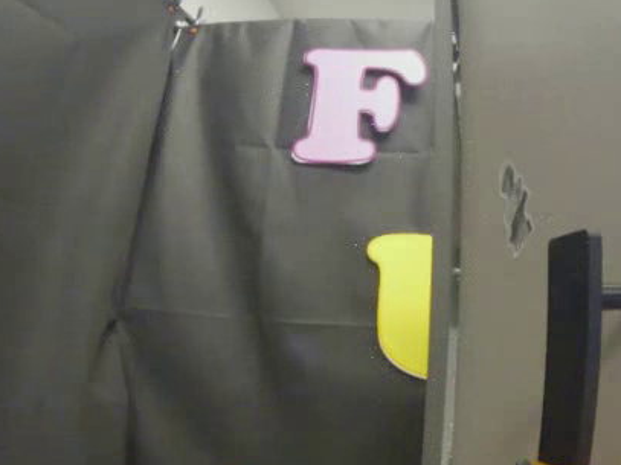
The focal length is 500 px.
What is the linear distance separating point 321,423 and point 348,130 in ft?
2.34

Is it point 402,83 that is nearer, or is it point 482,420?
point 482,420

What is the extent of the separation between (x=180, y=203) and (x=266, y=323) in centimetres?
35.8

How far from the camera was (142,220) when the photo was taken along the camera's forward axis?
1062mm

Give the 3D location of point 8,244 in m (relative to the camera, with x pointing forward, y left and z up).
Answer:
(0.754, 0.545, -0.025)

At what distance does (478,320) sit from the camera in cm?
30.6

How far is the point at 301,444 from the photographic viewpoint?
90.0cm

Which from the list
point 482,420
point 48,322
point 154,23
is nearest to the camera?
point 482,420

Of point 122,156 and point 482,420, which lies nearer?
point 482,420

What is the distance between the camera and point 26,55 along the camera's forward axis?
0.79 metres

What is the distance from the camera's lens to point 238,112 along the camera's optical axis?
111.8 cm

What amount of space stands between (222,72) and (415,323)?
0.82m

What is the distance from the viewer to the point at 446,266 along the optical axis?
355 mm

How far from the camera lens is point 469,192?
1.151ft

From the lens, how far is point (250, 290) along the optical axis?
99.5 cm

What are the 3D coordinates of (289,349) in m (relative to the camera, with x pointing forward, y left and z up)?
(0.952, 0.047, -0.266)

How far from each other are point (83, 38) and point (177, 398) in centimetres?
89.9

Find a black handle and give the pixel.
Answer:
(574, 354)
